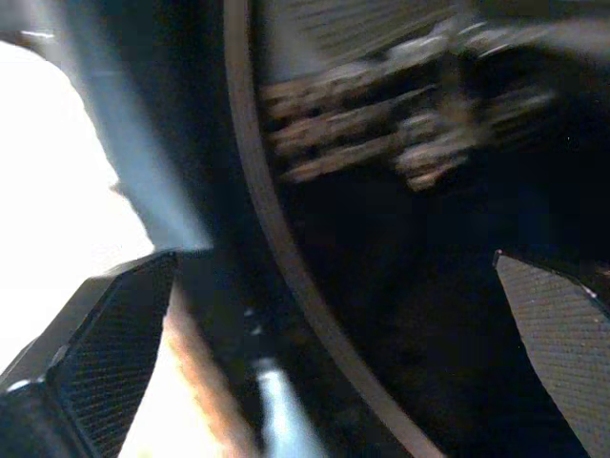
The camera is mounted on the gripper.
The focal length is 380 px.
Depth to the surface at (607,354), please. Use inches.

3.3 inches

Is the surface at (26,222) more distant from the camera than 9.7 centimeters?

Yep

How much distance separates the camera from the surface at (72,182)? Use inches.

7.0 inches

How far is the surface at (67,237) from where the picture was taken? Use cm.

18.0 centimeters

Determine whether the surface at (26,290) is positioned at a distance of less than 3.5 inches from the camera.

Nope

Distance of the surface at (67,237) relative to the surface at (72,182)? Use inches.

1.0 inches

